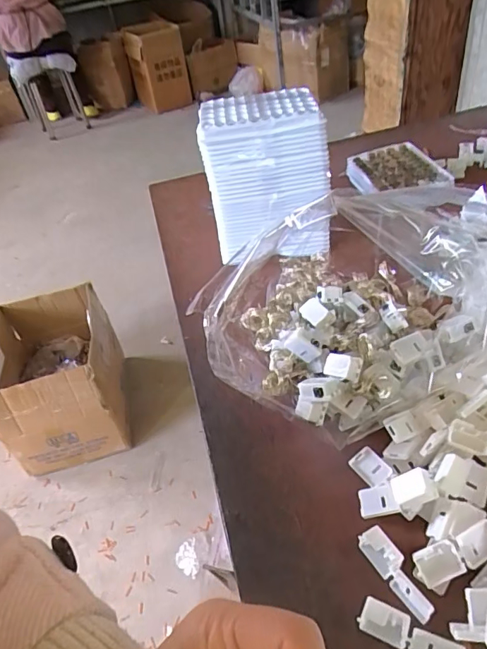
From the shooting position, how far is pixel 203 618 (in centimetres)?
19.3

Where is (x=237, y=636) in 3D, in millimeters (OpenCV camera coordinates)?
(-2, 121, 181)

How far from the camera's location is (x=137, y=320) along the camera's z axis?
1.847 meters

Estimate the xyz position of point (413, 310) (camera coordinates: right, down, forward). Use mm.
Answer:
(146, -12, 400)

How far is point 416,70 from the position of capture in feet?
4.169

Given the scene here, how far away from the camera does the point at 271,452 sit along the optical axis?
0.371 m

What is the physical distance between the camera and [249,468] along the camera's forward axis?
0.364 meters

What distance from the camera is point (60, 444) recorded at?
45.74 inches

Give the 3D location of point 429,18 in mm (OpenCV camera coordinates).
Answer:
(473, -777, 1182)

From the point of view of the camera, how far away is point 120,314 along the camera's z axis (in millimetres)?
1895

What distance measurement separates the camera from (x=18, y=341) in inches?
54.66

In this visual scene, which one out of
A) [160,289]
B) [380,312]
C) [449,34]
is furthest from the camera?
[160,289]

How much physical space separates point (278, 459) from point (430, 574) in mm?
127

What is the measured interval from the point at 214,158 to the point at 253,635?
1.395 feet

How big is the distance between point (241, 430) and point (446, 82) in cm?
131.2

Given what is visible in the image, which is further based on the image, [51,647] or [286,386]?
[286,386]

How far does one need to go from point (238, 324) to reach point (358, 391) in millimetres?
132

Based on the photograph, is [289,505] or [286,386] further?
[286,386]

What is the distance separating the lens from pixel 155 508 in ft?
3.681

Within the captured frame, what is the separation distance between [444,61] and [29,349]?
4.720ft

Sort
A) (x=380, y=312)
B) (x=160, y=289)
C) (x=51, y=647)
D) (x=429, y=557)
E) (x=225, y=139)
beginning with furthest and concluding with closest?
(x=160, y=289) > (x=225, y=139) > (x=380, y=312) > (x=429, y=557) > (x=51, y=647)

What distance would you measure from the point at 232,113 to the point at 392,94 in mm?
1044

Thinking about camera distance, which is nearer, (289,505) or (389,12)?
(289,505)
